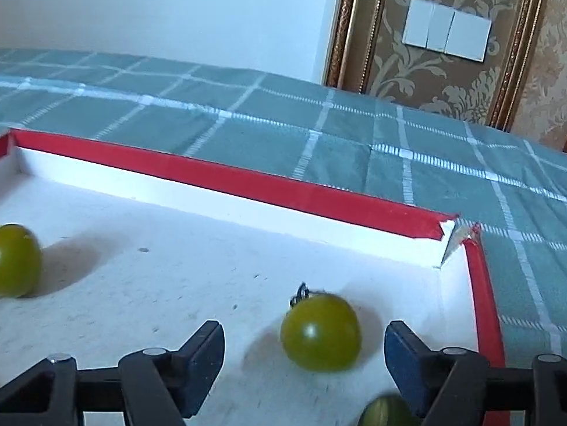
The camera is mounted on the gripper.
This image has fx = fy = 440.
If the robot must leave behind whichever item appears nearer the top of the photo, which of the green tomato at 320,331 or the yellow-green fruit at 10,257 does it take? The green tomato
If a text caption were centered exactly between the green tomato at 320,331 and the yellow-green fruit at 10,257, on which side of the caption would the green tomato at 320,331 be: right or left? Right
